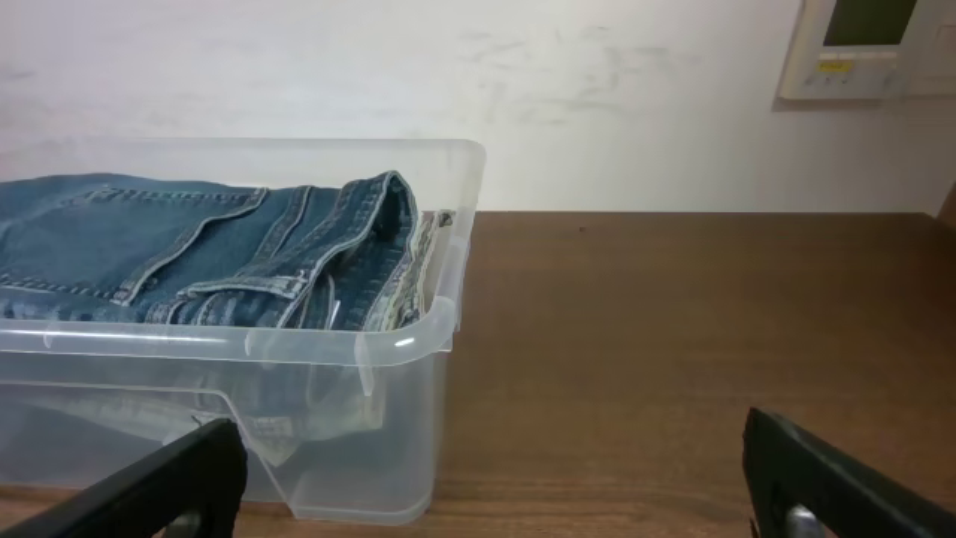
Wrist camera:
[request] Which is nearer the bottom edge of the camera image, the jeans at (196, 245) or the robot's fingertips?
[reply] the robot's fingertips
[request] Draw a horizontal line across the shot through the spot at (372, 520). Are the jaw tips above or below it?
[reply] above
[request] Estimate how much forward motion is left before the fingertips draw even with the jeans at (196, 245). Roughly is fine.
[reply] ~8 in
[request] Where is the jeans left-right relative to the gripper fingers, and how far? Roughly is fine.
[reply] left by 7 in
